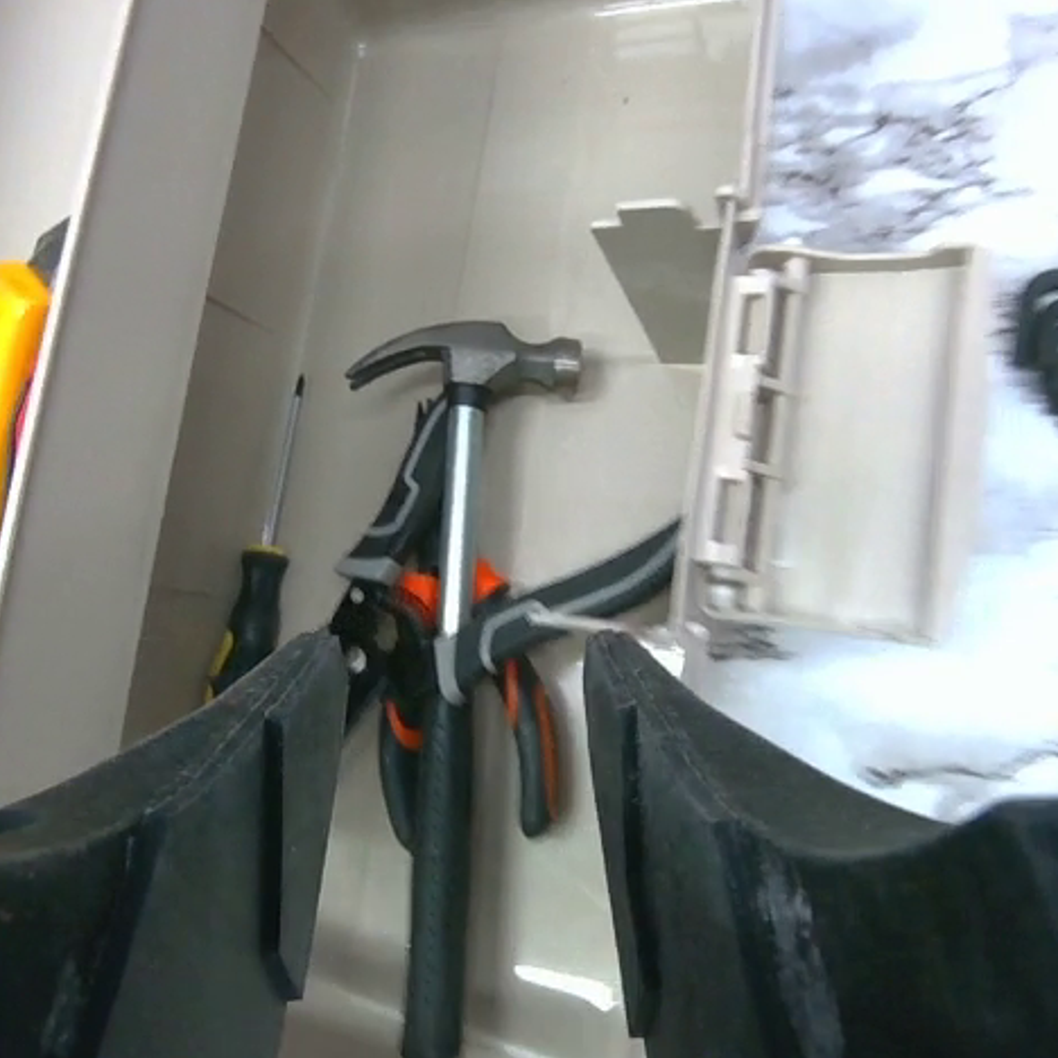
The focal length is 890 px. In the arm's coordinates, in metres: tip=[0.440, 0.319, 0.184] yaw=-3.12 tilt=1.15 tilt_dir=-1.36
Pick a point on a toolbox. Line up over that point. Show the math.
Toolbox: pixel (297, 175)
Going straight down, the gripper lands at: (673, 699)
Gap right in the picture ≈ -0.134 m
Gap up in the picture ≈ 0.213 m
Picture right, in the arm's axes = (cos(yaw), sin(yaw)) = (cos(-3.12), sin(-3.12)) = (-1.000, -0.022)
Picture up, in the arm's axes = (-sin(yaw), cos(yaw)) = (0.022, -1.000)
Move = gap right × picture right + gap up × picture up = -0.134 × (-1.000, -0.022) + 0.213 × (0.022, -1.000) = (0.139, -0.210) m
Goal = tip + move = (0.440, 0.319) + (0.139, -0.210) = (0.579, 0.109) m
Length of the move = √(0.139² + (-0.210)²) = 0.252 m
Lined up to begin with (within 0.02 m)? 0.252 ≥ 0.02, so no
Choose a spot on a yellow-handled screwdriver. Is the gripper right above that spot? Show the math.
Yellow-handled screwdriver: pixel (252, 634)
Going straight down, the gripper lands at: (673, 699)
Gap right in the picture ≈ -0.155 m
Gap up in the picture ≈ 0.028 m
Picture right, in the arm's axes = (cos(yaw), sin(yaw)) = (cos(-3.12), sin(-3.12)) = (-1.000, -0.022)
Picture up, in the arm's axes = (-sin(yaw), cos(yaw)) = (0.022, -1.000)
Move = gap right × picture right + gap up × picture up = -0.155 × (-1.000, -0.022) + 0.028 × (0.022, -1.000) = (0.156, -0.025) m
Goal = tip + move = (0.440, 0.319) + (0.156, -0.025) = (0.596, 0.294) m
Length of the move = √(0.156² + (-0.025)²) = 0.158 m
Lined up (within 0.02 m)? 0.158 ≥ 0.02, so no
